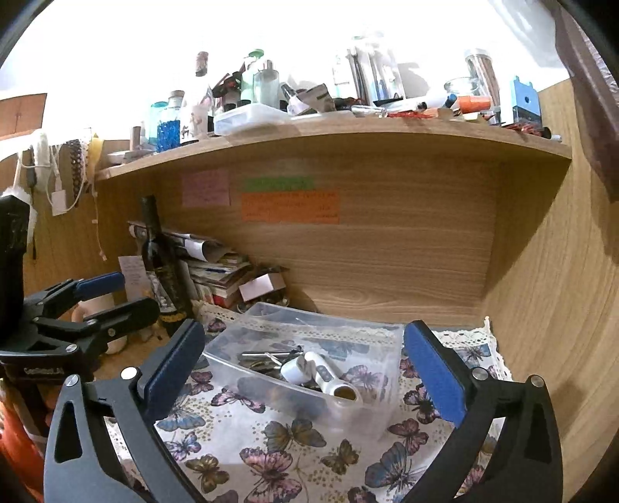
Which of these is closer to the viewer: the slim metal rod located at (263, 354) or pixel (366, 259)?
The slim metal rod located at (263, 354).
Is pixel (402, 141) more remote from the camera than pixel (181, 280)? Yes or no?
No.
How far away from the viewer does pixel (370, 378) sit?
32.1cm.
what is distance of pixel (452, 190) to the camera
35.6cm.
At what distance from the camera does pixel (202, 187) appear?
50.4cm.
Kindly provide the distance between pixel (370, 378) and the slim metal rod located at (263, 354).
18.1cm.
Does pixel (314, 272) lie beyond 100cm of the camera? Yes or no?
No.
